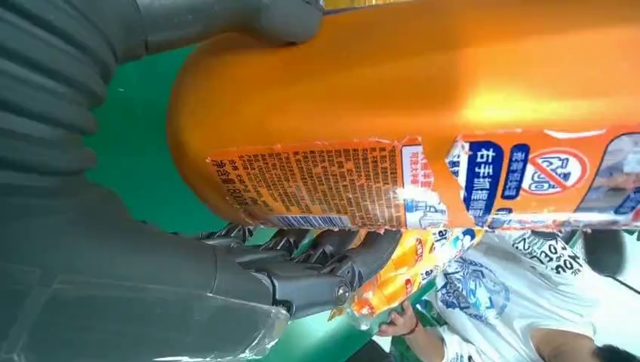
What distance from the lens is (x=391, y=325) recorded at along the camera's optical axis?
748 millimetres

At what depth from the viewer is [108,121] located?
19.2cm

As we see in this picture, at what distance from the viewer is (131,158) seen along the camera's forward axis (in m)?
0.21

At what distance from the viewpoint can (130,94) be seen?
19.2 centimetres

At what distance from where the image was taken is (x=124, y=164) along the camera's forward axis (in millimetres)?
211

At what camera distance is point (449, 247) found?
507 millimetres

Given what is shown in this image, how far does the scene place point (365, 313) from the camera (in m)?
0.49

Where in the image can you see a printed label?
(355, 185)

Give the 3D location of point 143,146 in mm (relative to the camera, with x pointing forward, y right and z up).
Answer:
(212, -115, 24)

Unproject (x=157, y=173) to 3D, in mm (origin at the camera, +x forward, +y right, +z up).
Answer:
(228, -114, 7)

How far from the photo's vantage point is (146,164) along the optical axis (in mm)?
220
